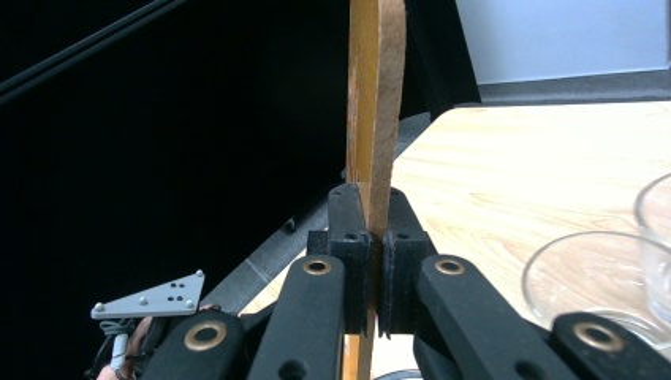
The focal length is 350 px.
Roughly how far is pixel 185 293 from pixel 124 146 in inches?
35.68

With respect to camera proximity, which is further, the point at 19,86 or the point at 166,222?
the point at 166,222

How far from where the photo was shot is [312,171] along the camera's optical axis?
5.006 feet

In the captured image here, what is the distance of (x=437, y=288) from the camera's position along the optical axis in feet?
0.212

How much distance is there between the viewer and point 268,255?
163.8 cm

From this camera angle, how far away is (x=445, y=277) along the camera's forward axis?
68mm

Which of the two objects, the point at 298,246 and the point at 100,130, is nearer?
the point at 100,130

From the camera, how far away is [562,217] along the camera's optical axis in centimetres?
31.2

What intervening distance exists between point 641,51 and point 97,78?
174.6 cm

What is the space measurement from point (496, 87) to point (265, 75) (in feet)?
3.468

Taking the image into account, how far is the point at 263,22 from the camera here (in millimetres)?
1225

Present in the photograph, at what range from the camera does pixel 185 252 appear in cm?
124.0

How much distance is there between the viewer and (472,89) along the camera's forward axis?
149.2 cm

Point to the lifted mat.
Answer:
(377, 95)

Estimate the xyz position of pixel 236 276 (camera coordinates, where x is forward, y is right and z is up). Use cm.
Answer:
(163.9, -46.7, -41.2)

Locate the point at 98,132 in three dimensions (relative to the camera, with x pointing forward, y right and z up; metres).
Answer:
(0.973, -0.672, 0.165)

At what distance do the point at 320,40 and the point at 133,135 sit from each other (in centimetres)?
78.6

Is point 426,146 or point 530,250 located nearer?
point 530,250
